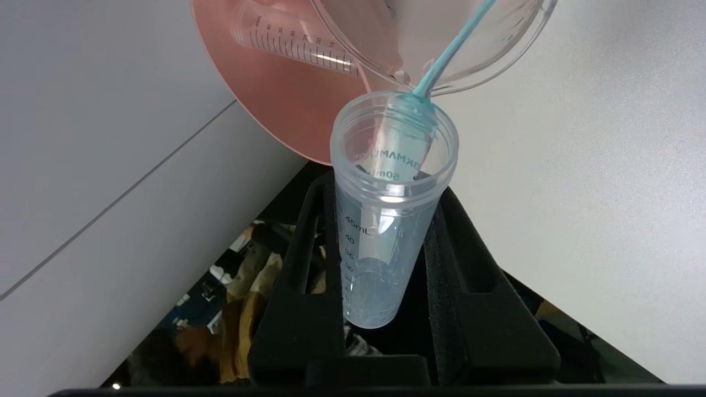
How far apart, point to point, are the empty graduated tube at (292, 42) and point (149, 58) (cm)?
15.1 cm.

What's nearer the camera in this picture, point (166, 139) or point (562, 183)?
Point (562, 183).

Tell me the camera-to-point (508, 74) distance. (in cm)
22.0 cm.

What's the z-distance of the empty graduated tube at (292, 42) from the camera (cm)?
23.1 cm.

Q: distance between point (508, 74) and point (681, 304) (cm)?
22.4 cm.

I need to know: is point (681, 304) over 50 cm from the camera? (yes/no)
No.

